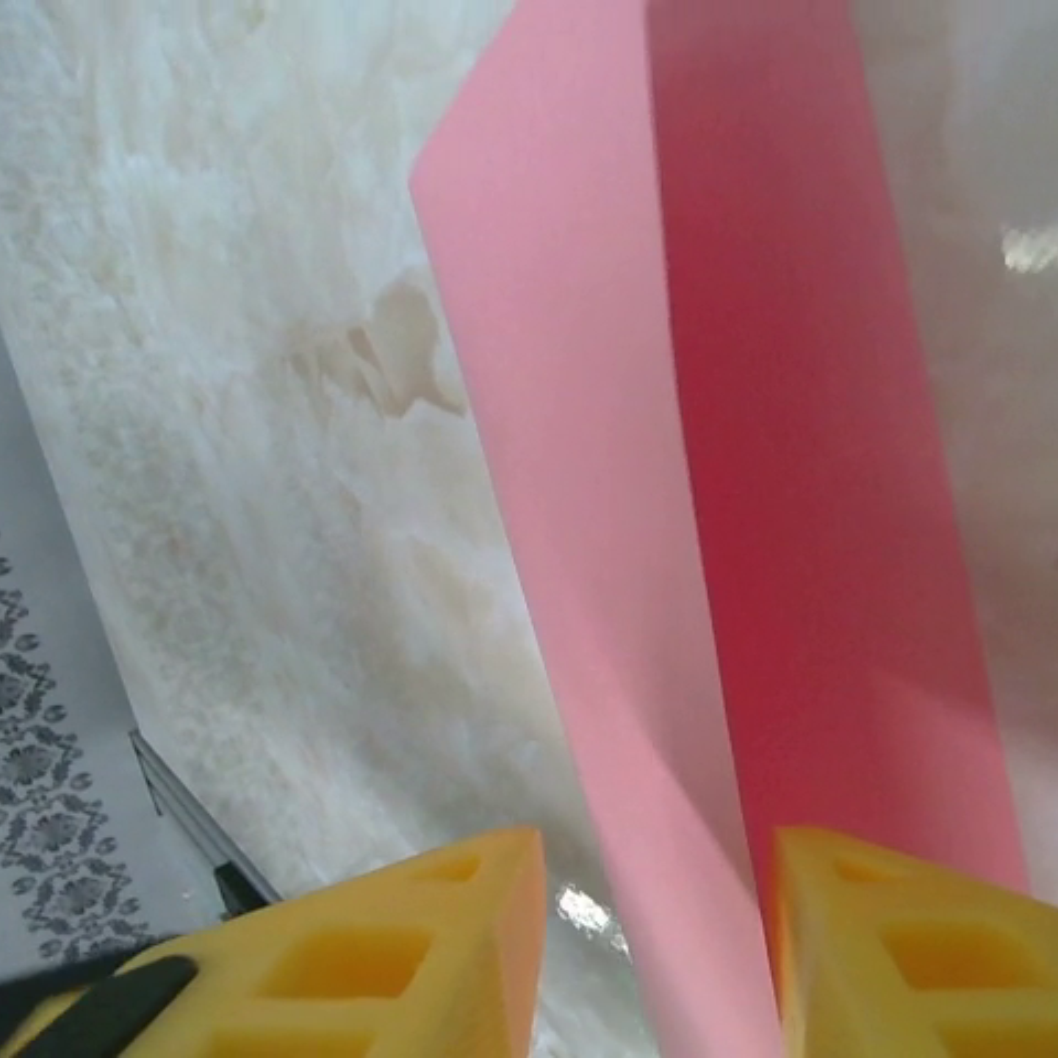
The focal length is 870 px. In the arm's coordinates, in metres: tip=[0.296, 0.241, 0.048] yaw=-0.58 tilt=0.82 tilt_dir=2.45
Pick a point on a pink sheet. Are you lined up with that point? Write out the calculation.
Pink sheet: at (649, 192)
Spot straight below the gripper: (833, 746)
Offset right in the image ≈ -0.031 m
Offset up in the image ≈ 0.067 m
Image right, in the arm's axes = (cos(yaw), sin(yaw)) = (cos(-0.58), sin(-0.58)) = (0.836, -0.548)
Image up, in the arm's axes = (-sin(yaw), cos(yaw)) = (0.548, 0.836)
Move = offset right * image right + offset up * image up = -0.031 * (0.836, -0.548) + 0.067 * (0.548, 0.836) = (0.011, 0.073) m
Target = tip + move = (0.296, 0.241) + (0.011, 0.073) = (0.307, 0.314) m
Distance to move = sqrt(0.011^2 + 0.073^2) = 0.074 m
Lined up (within 0.02 m)? 0.074 >= 0.02, so no
